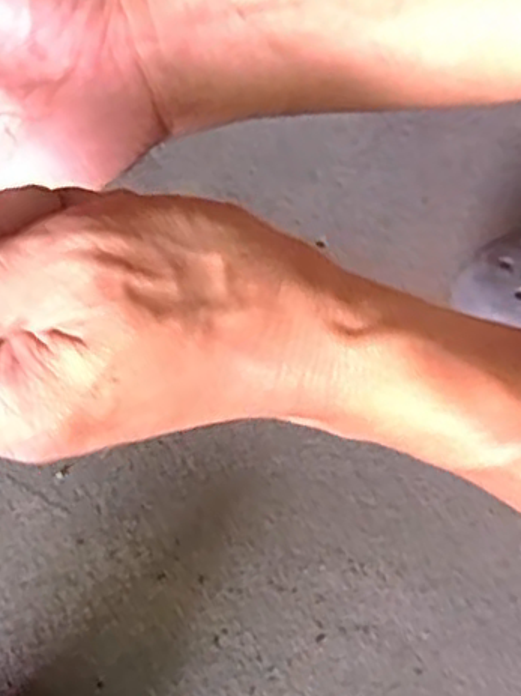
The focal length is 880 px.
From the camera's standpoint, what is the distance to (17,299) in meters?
0.203

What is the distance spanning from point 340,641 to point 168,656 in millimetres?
92

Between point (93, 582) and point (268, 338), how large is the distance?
0.312m

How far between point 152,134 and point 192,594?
26.8cm

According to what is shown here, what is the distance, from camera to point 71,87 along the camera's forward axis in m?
0.302

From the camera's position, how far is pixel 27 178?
327 millimetres

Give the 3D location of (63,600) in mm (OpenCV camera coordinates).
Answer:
(-111, 143, 482)

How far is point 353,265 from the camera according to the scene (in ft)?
2.030

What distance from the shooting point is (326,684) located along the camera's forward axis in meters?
0.448

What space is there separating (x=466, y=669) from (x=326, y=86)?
0.306 metres

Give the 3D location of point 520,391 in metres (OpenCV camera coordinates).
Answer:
(0.063, 0.011, 0.218)

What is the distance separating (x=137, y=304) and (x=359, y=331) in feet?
0.187

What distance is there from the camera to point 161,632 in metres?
0.466

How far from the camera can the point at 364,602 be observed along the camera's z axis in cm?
47.4

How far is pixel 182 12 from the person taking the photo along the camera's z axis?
0.302 meters

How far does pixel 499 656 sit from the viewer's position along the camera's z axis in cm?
45.7

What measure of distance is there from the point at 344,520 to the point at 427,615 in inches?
2.73

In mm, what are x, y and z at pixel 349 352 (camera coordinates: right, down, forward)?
(22, 2, 224)

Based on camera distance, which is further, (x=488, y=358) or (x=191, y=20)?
(x=191, y=20)
